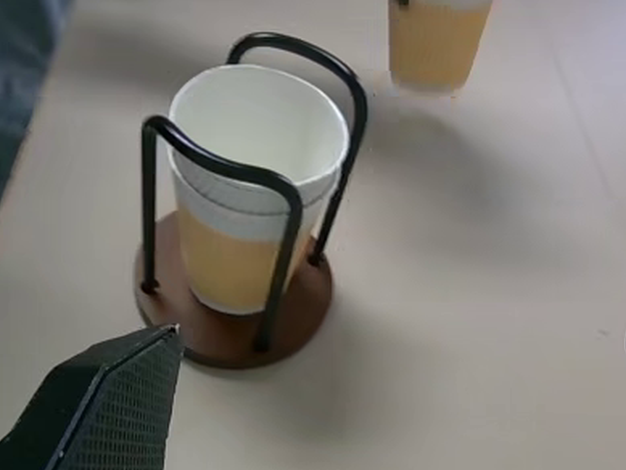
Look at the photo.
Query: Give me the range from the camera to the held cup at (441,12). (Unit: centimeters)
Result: 38.2 centimeters.
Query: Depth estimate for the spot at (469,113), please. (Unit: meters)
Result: 0.471 meters.
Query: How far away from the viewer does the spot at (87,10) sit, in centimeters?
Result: 46.3 centimeters.
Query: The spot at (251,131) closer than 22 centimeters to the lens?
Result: No.
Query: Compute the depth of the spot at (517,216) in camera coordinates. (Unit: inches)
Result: 16.2 inches.
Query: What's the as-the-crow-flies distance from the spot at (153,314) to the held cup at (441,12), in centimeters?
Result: 24.2 centimeters.
